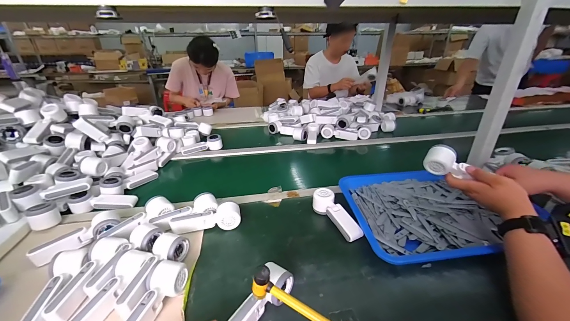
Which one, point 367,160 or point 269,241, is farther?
point 367,160

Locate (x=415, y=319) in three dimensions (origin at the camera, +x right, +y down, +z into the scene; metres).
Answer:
(0.233, 0.284, 0.432)

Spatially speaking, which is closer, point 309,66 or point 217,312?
point 217,312

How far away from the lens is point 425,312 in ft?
1.435

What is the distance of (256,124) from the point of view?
1339 millimetres

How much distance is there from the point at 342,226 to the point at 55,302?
0.570 meters

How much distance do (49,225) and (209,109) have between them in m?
1.061

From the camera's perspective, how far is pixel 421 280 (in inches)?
19.18

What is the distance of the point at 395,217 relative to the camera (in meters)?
0.623

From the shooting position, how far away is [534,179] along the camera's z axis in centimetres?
60.2

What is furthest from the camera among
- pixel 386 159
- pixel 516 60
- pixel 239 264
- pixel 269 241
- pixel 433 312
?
pixel 386 159

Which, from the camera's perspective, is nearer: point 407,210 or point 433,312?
point 433,312

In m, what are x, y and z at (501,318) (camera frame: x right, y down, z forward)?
(0.378, 0.275, 0.422)

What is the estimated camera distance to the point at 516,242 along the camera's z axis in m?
0.460

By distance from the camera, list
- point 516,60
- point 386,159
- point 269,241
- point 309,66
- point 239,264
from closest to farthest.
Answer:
1. point 239,264
2. point 269,241
3. point 516,60
4. point 386,159
5. point 309,66

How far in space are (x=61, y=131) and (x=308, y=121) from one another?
970mm

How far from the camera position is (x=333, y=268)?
1.697 feet

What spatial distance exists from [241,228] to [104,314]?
0.979 feet

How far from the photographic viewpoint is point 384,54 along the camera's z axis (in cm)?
134.7

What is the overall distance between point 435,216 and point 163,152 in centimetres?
92.6

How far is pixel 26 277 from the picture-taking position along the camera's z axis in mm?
497

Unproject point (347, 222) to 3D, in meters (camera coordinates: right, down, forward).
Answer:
(0.154, 0.153, 0.599)

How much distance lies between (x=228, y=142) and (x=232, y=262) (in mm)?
1205
